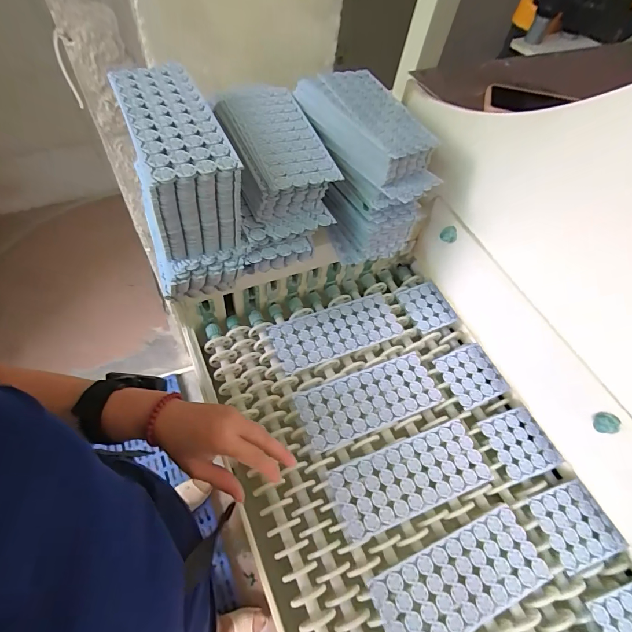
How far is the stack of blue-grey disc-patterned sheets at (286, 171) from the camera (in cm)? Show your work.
Opposite edges: (239, 90), (287, 236)
True span ≈ 19.9 cm
Span in the image = √((287 − 239)² + (236 − 90)²) = 154 px
Focal length ≈ 370 px
Distance = focal length × true span ÷ span in the image = 370 × 19.9 ÷ 154 = 47.8 cm
